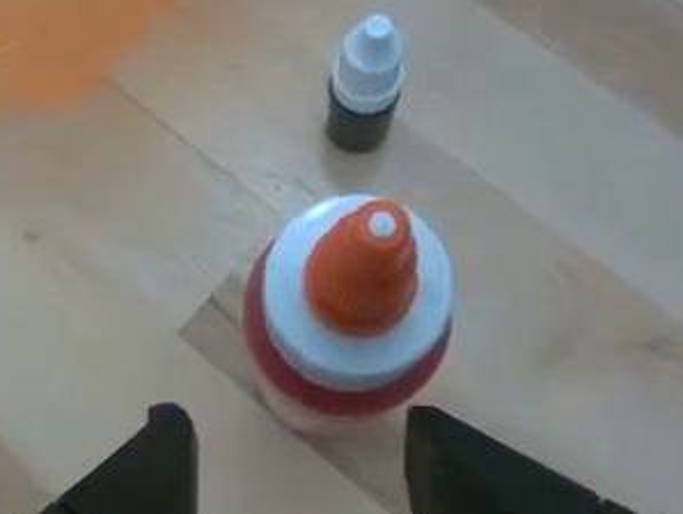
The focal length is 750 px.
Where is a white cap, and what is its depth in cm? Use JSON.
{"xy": [370, 60], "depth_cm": 17.2}
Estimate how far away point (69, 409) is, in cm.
20.1
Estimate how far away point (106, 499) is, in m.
0.076
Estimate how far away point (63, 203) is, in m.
0.213
